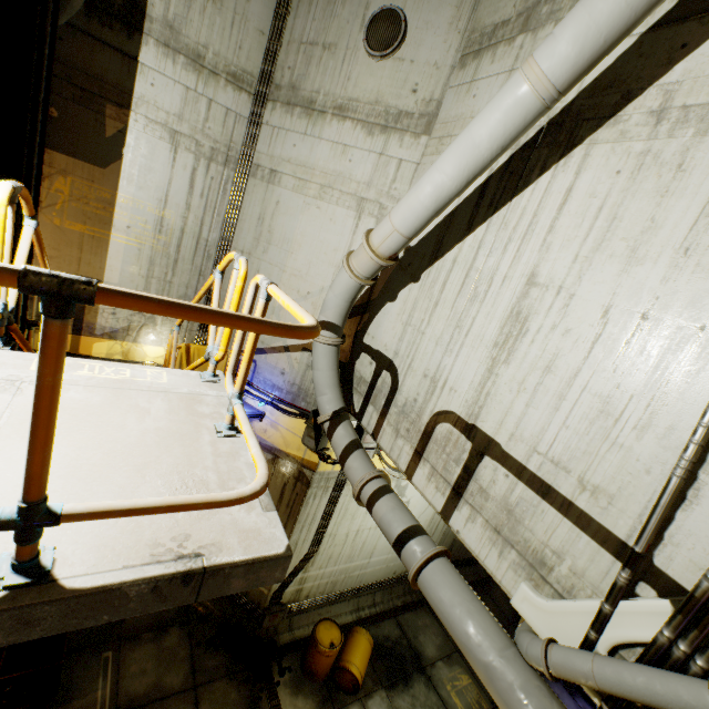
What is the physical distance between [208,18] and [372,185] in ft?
14.6

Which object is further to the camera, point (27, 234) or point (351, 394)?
point (351, 394)

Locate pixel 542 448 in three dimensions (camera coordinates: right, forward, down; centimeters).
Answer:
(208, 393, 104)

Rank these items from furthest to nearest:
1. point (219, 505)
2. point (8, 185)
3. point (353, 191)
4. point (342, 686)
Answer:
point (342, 686) → point (353, 191) → point (8, 185) → point (219, 505)

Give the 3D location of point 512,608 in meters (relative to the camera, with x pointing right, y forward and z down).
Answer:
(5.96, 13.39, 9.60)

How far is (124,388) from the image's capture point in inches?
122

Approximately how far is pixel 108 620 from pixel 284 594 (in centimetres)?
919

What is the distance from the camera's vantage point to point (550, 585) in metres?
3.67

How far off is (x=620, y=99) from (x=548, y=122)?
31.1 inches

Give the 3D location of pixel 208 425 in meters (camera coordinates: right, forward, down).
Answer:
(-1.23, 3.00, 0.61)

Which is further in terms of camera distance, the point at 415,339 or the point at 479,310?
the point at 415,339

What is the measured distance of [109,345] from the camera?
816cm

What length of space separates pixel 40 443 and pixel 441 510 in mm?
4674

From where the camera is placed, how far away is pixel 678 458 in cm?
292

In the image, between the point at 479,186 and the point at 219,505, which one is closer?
the point at 219,505

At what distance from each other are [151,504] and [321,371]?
4629 mm

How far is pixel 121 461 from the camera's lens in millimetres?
2309

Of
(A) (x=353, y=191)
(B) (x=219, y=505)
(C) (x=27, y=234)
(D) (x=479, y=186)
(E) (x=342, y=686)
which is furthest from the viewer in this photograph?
(E) (x=342, y=686)

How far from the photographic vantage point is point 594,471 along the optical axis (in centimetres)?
350

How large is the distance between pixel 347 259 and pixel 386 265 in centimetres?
68

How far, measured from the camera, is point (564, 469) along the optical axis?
372 cm

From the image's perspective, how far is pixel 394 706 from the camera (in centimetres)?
908

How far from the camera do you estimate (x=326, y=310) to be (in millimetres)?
6016
